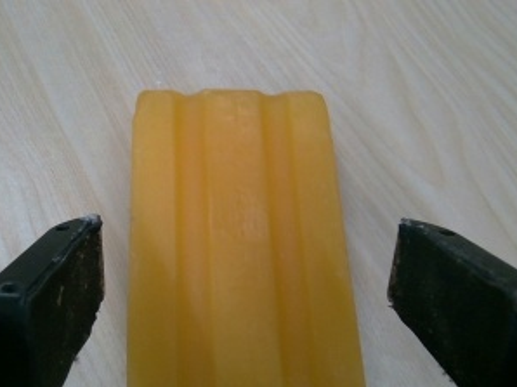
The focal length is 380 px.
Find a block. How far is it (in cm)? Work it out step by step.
Pixel: (245, 252)
Edge pixels: (130, 252), (346, 252)
Size in pixels = 346 - 130 = 216 px
Actual size ≈ 7.0 cm
Depth = focal length × actual size / size in pixels = 380 × 7.0 / 216 = 12.3 cm
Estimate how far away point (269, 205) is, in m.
0.128
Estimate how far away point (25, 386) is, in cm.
6.6
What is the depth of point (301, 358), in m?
0.116
